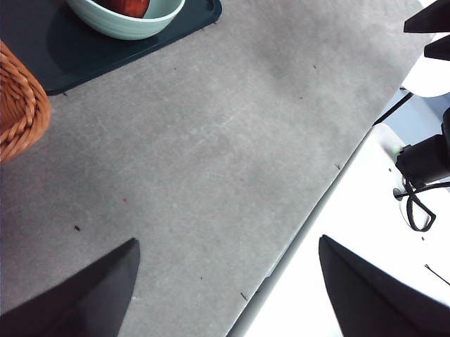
### I want to know the distance between the gripper fingertips and the bowl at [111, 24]. A rough figure will do.
Looks like 10 inches.

### How long is a straight line from the fingertips to the dark tray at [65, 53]? A rough figure will do.
11 inches.

